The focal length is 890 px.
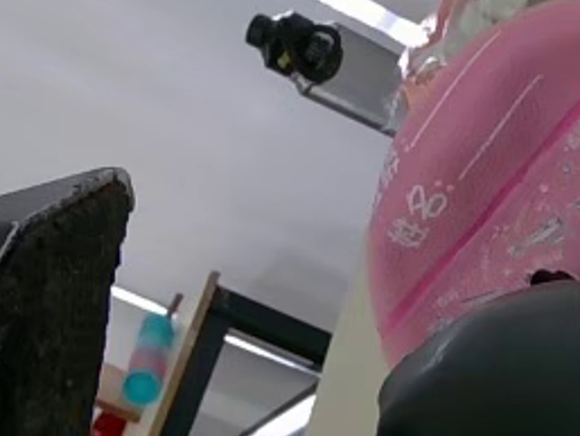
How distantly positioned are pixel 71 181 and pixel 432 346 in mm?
40

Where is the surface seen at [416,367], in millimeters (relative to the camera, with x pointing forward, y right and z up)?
(81, 12, -13)

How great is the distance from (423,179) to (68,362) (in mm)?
237

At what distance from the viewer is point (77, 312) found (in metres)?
0.09

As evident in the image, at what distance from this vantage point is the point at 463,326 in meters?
0.08

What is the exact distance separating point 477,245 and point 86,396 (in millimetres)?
244

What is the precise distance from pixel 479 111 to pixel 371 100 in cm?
59.7

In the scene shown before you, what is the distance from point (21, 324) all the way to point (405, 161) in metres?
0.25

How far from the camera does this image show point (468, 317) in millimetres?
84

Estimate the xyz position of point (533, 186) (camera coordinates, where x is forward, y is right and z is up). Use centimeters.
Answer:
(30.1, 8.5, 1.1)

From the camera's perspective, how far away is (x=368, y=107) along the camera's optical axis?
0.89 meters

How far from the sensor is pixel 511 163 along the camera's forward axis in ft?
0.98

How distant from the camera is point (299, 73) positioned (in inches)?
34.81

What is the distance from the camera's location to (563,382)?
7.3cm

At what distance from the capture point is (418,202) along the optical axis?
31.2 cm

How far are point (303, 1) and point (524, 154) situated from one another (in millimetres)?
829

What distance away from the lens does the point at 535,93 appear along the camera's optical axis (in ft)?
0.92

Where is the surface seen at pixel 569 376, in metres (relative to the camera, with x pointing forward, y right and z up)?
(0.073, 0.024, -0.013)
